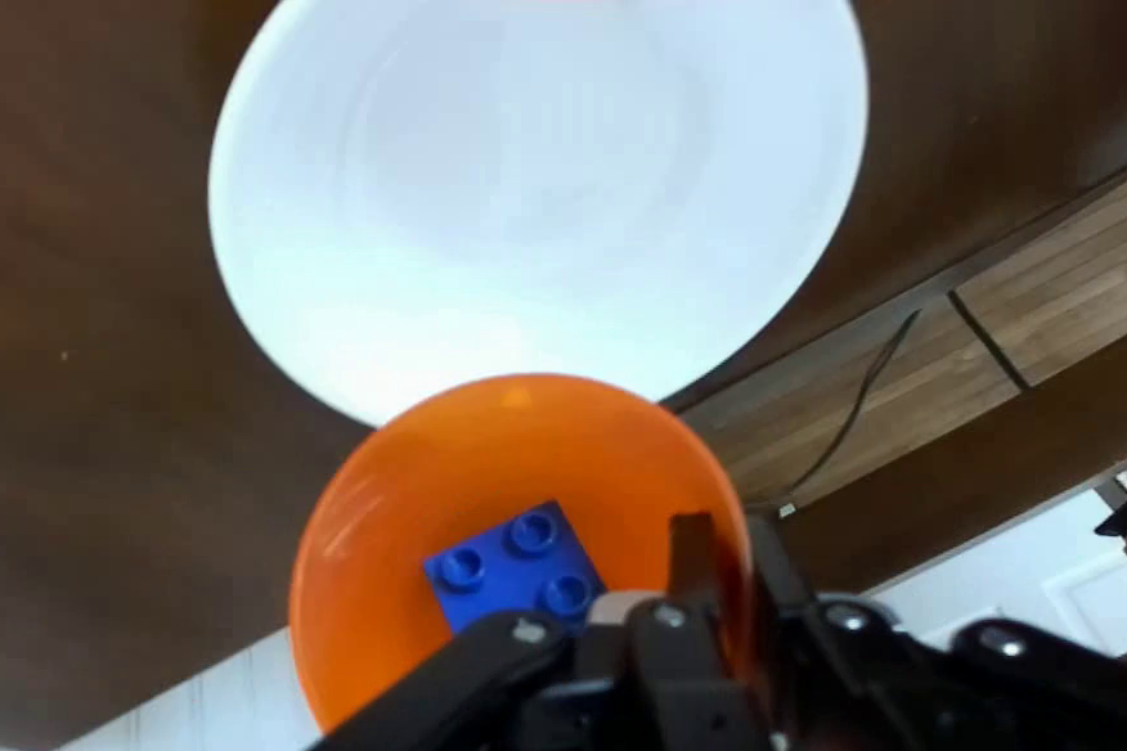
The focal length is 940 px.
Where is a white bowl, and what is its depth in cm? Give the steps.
Pixel: (533, 181)
Edge pixels: (210, 212), (842, 212)
Apparent size = 842 − 210 = 632 px
Actual size ≈ 13.4 cm
Depth = focal length × actual size / apparent size = 940 × 13.4 / 632 = 19.9 cm
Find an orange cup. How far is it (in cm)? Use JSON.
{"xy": [498, 458], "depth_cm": 18.6}
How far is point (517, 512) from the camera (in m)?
0.195
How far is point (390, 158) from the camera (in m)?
0.195
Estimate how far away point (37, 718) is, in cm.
35.4
